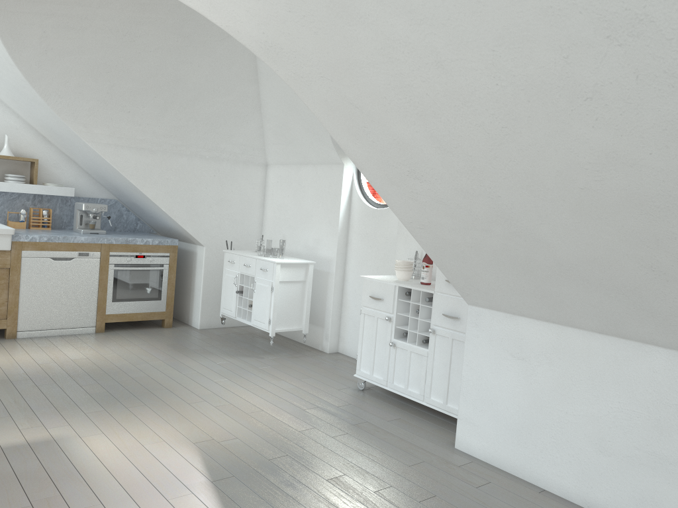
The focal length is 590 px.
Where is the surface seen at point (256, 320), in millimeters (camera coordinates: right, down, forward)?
(-788, 804, 5607)

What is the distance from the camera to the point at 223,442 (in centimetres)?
348

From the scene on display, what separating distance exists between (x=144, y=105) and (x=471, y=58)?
425cm

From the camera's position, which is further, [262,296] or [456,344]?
[262,296]

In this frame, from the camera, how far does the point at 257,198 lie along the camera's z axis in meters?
6.74

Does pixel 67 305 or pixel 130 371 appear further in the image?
pixel 67 305

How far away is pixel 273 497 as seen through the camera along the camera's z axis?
2868 millimetres

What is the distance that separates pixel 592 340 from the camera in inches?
119

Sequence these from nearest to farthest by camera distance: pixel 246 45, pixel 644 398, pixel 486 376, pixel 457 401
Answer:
1. pixel 246 45
2. pixel 644 398
3. pixel 486 376
4. pixel 457 401

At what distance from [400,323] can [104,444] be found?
2.19 m

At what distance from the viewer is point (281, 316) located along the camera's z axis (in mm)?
5555

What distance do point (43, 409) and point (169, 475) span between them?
1270mm

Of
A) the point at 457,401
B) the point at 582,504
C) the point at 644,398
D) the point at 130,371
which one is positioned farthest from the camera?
the point at 130,371

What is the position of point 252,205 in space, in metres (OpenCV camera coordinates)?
(-0.99, -0.35, 6.70)

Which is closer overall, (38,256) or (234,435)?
(234,435)

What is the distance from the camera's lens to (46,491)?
9.04ft

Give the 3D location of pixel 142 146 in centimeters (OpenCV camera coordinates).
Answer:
(-195, -89, 582)

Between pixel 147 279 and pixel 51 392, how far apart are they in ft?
7.14

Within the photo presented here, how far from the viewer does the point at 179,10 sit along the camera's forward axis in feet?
14.8

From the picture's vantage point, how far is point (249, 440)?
3.53 meters

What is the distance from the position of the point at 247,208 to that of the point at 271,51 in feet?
13.9

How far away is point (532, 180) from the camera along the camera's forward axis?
7.43ft

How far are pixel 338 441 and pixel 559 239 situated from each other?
6.34 ft
